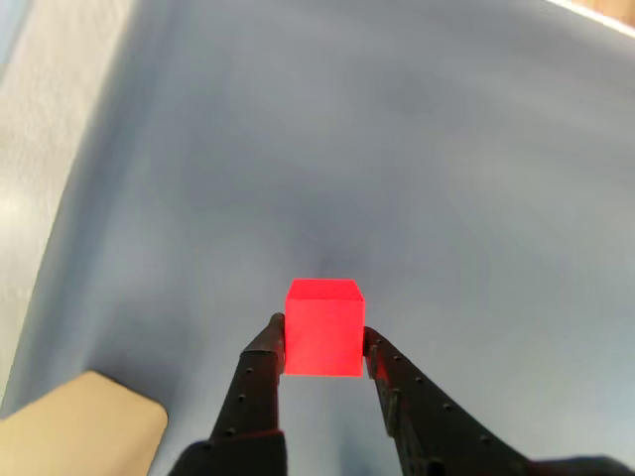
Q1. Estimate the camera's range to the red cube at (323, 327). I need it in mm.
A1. I'd estimate 110mm.

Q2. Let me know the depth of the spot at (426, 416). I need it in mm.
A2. Depth: 68mm.

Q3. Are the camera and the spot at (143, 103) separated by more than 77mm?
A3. Yep

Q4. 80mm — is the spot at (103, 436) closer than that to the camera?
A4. Nope

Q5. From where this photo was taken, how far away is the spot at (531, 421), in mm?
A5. 184mm.

